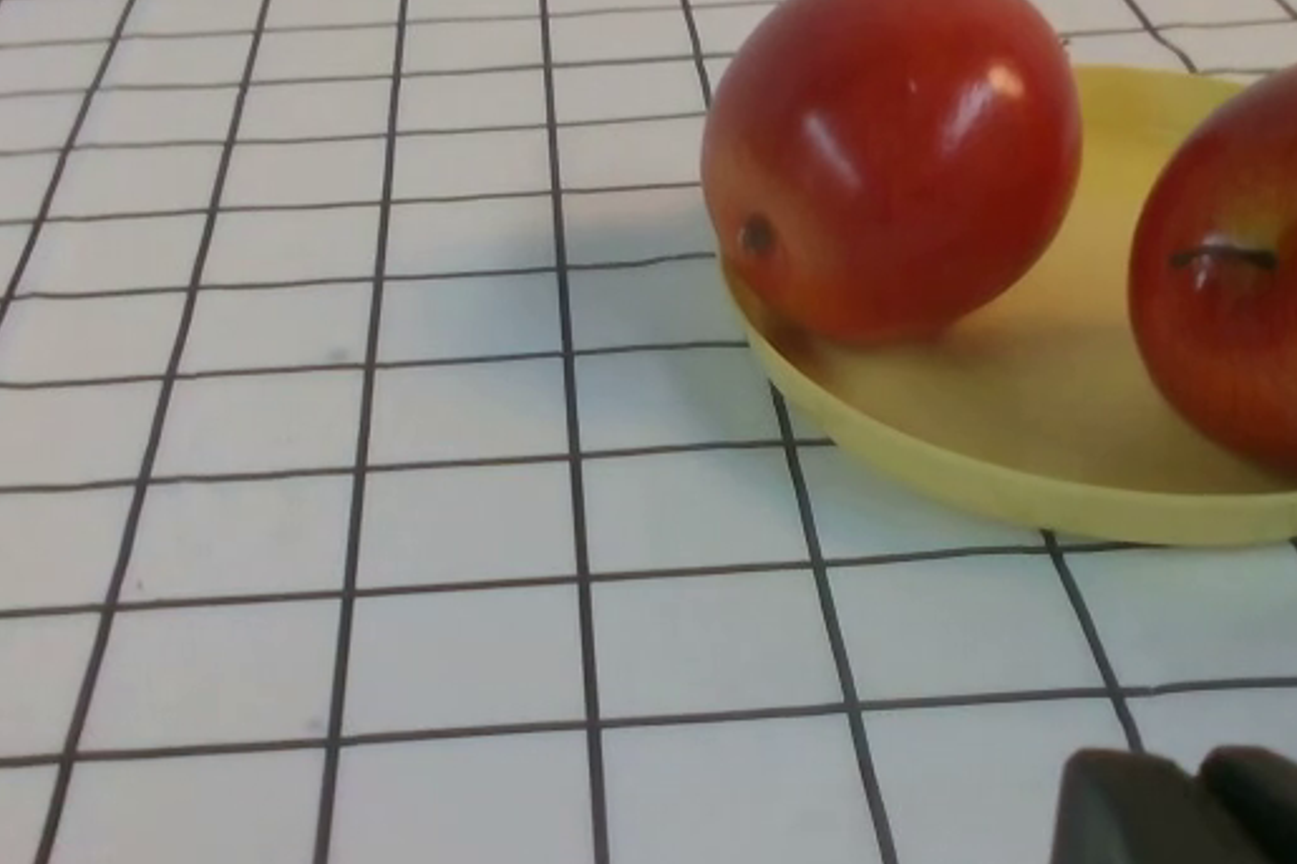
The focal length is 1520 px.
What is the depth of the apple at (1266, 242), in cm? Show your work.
Real span ≈ 7.3 cm
Edges: (1266, 79), (1266, 464)
Apparent span = 464 − 79 = 385 px
Depth = focal length × real span ÷ apparent span = 1520 × 7.3 ÷ 385 = 28.8 cm
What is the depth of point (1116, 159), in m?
0.416
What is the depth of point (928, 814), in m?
0.262
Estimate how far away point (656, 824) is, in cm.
26.3
